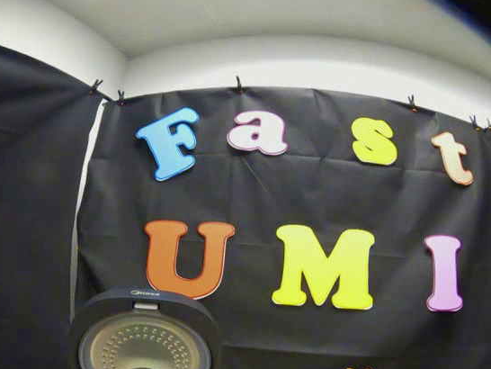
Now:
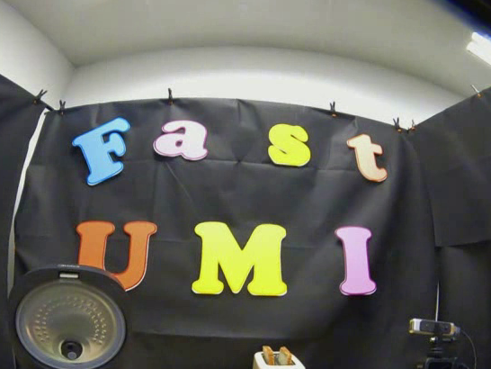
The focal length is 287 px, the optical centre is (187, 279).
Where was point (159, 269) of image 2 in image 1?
[237, 276]
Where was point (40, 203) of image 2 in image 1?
[105, 200]
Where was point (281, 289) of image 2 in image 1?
[367, 302]
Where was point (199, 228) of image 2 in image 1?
[281, 231]
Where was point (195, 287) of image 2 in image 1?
[276, 297]
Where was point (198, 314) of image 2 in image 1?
[277, 327]
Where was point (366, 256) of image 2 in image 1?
[455, 269]
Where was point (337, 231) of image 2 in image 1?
[426, 240]
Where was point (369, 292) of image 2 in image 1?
[455, 308]
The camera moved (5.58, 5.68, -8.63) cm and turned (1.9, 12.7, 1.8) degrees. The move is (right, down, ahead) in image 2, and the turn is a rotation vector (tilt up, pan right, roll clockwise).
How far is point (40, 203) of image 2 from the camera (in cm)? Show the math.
Match in image 1: (105, 200)
Lens distortion: too large to triangulate
Depth ≈ 101.3 cm
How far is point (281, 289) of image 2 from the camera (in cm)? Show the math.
Match in image 1: (367, 302)
Lens distortion: too large to triangulate
Depth ≈ 95.1 cm
